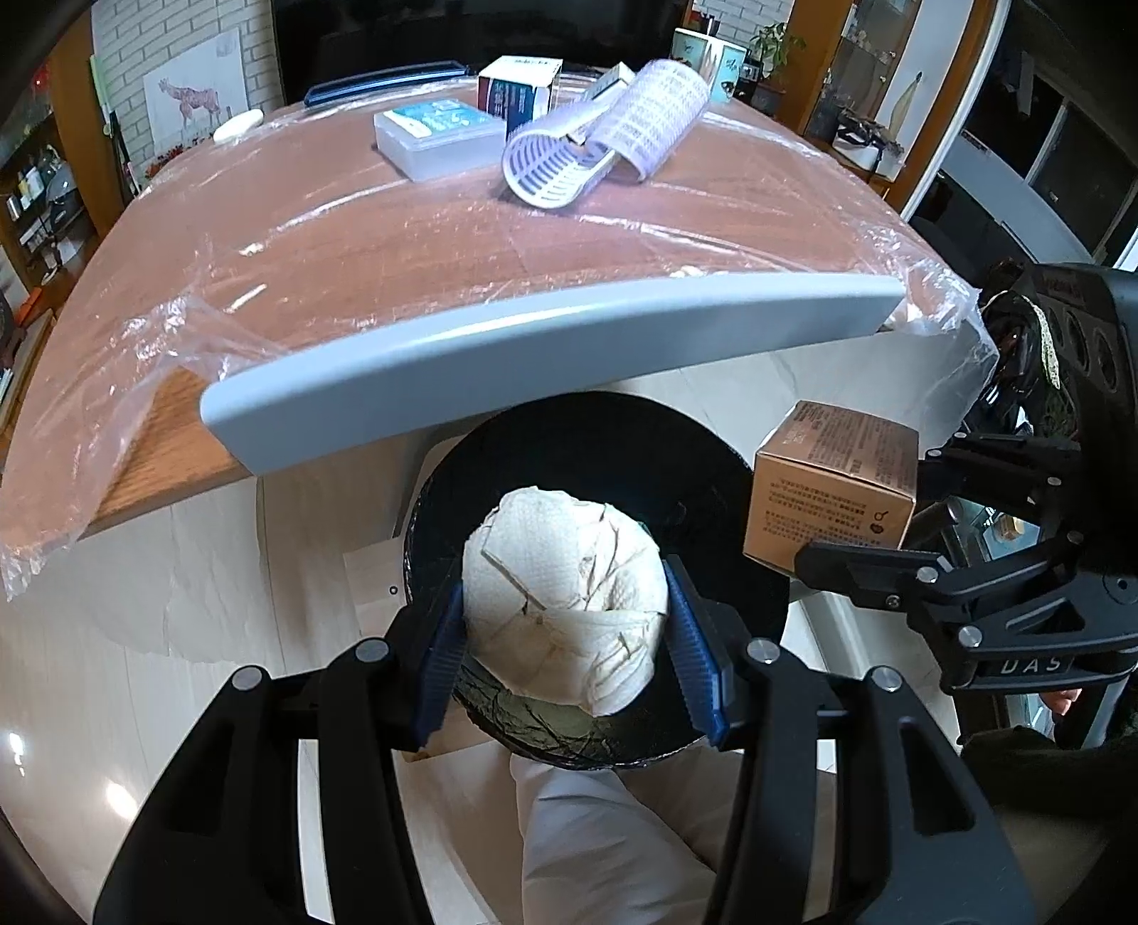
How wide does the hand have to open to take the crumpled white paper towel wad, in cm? 5.0 cm
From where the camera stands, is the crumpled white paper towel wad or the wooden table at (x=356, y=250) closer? The crumpled white paper towel wad
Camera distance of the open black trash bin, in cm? 25.6 cm
